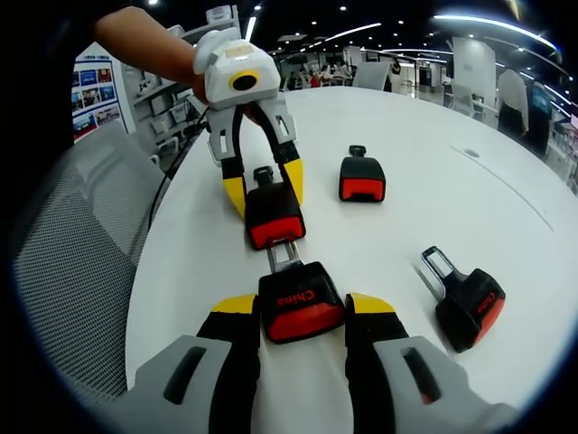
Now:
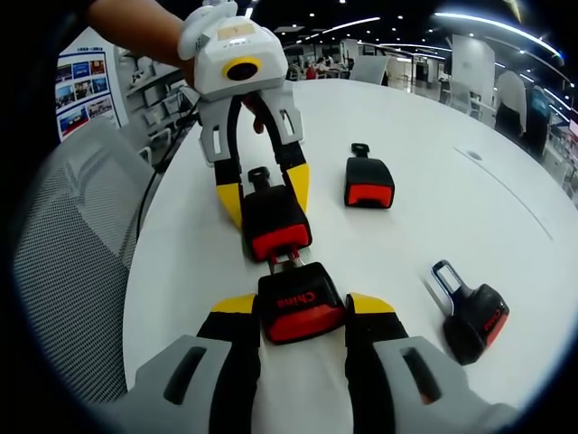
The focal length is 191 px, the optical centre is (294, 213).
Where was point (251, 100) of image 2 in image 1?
[251, 109]
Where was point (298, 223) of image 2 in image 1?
[293, 216]
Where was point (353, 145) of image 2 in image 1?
[351, 147]
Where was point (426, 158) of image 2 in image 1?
[422, 157]
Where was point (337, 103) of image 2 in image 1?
[338, 109]
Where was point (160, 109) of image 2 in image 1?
[167, 118]
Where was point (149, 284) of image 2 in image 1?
[156, 272]
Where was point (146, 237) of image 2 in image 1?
[156, 232]
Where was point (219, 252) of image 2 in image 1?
[222, 242]
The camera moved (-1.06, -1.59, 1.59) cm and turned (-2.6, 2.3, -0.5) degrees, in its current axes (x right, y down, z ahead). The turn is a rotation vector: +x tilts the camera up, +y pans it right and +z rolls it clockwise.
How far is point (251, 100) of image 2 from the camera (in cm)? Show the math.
In image 1: (251, 109)
Lens distortion: too large to triangulate
Estimated depth ≈ 16.2 cm
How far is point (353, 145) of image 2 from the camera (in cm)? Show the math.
In image 1: (351, 147)
Lens distortion: too large to triangulate
Estimated depth ≈ 28.7 cm
